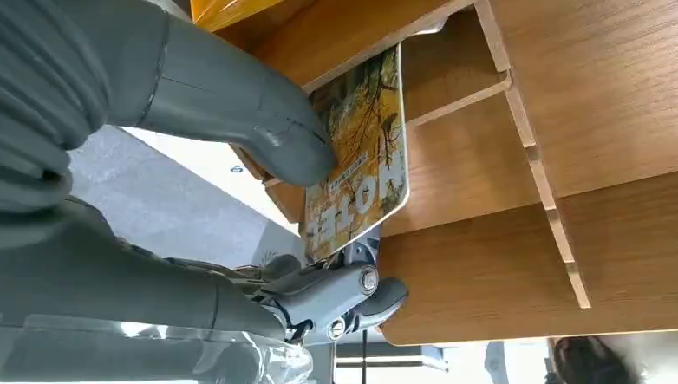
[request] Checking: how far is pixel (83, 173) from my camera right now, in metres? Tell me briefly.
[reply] I'd estimate 1.69 meters.
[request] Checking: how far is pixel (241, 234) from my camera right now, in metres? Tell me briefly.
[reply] I'd estimate 2.22 meters.
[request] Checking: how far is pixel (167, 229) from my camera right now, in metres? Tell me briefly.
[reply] I'd estimate 2.18 meters.
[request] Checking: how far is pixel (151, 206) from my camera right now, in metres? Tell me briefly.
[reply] I'd estimate 1.95 meters.
